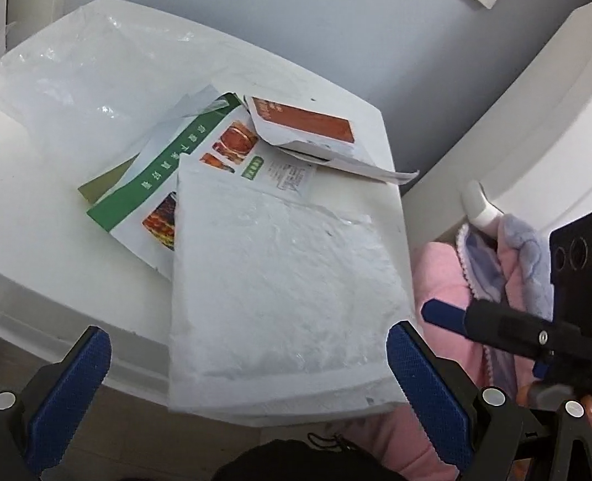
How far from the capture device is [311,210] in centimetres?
22.6

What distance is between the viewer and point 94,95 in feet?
0.611

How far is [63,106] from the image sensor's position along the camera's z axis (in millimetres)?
171

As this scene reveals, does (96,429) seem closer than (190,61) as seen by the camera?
No

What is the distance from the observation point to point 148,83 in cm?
21.7

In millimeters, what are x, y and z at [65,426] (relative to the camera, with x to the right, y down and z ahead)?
(-56, 48, 61)

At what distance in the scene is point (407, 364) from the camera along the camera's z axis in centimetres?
9.5

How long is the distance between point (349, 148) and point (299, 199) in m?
0.118

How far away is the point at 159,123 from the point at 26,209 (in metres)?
0.105

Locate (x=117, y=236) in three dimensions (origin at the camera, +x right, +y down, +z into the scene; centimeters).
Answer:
(-8.8, -0.2, 15.1)

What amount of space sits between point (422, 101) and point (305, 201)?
1.073 ft

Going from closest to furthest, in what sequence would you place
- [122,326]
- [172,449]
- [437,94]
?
[122,326] → [437,94] → [172,449]

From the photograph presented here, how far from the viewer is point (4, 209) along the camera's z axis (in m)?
0.125

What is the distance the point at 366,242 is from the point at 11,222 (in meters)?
0.223

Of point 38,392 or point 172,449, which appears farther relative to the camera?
point 172,449

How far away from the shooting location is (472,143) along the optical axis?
423 mm

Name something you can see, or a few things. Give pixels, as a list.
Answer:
- green leaflet (163, 183)

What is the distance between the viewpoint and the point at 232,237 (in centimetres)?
18.0
